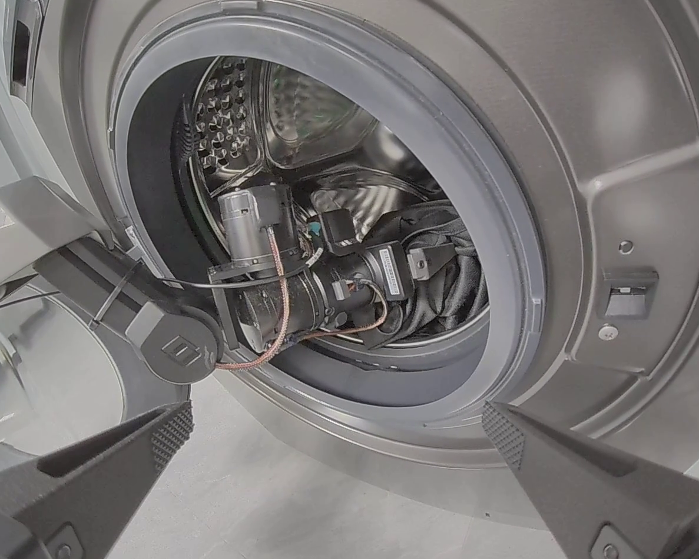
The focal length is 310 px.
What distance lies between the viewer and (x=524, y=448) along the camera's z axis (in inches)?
2.99

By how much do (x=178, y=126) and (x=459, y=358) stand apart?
0.303 m

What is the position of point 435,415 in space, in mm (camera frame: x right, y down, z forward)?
(64, 101, 215)

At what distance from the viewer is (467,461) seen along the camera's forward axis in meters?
0.246

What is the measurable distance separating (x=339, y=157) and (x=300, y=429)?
0.418m

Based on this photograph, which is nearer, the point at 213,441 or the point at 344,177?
the point at 344,177

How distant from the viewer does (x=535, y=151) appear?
8.3 cm

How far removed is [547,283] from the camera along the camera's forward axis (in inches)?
4.28

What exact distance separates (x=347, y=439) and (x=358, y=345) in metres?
0.120

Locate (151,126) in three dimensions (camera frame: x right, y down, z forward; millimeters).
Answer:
(-142, -108, 177)

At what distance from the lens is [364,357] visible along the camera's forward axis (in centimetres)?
32.3

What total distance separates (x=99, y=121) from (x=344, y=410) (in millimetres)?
339

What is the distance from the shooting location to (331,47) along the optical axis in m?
0.084

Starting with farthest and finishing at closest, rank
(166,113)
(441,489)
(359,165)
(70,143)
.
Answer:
(359,165) > (441,489) > (70,143) > (166,113)

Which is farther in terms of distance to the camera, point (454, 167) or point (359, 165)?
point (359, 165)

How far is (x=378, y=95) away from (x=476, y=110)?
32 millimetres

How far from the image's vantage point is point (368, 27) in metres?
0.077

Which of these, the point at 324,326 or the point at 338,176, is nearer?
the point at 324,326

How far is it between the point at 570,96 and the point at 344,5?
2.92 inches

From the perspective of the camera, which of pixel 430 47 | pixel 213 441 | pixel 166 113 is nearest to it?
pixel 430 47

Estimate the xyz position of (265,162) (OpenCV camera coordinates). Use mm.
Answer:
(-149, -208, 509)

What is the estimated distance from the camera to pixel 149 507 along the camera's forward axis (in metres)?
0.559

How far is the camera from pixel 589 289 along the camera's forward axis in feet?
0.337
